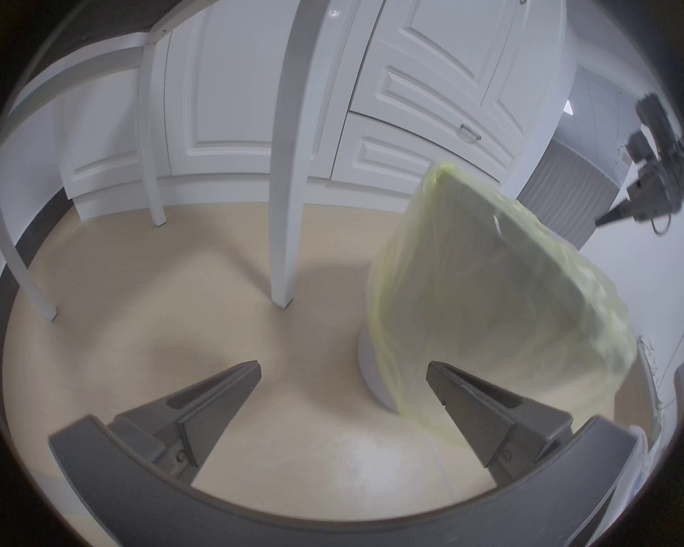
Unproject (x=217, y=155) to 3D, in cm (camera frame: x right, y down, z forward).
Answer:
(-28.0, -26.8, 32.1)

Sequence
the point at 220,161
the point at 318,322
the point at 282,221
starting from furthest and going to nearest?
the point at 220,161 → the point at 318,322 → the point at 282,221

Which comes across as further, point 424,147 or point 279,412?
point 424,147

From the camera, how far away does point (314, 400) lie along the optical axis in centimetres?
19.5

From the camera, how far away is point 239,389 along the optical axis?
0.07m

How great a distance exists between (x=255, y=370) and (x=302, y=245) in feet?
1.05

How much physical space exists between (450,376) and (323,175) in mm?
496

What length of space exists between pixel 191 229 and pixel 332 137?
1.268ft

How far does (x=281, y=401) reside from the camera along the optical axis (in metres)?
0.18

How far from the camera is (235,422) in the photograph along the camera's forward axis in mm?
153

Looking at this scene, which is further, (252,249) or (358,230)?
(358,230)

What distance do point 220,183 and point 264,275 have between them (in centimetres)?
29.4

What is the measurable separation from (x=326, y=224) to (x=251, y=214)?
0.623 feet

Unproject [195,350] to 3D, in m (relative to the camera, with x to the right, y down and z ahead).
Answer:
(-0.189, 0.099, 0.189)

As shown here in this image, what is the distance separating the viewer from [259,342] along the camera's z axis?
22.6 cm

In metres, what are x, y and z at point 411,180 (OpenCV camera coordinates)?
(0.225, -0.302, 0.532)

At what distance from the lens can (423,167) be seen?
502 mm

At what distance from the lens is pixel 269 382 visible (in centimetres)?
19.6

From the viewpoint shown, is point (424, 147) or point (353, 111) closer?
point (353, 111)

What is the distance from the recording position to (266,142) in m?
0.34

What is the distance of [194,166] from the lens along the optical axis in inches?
12.43

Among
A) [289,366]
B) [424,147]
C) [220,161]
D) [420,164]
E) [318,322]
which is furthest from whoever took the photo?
[420,164]

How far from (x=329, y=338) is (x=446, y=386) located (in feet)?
0.67
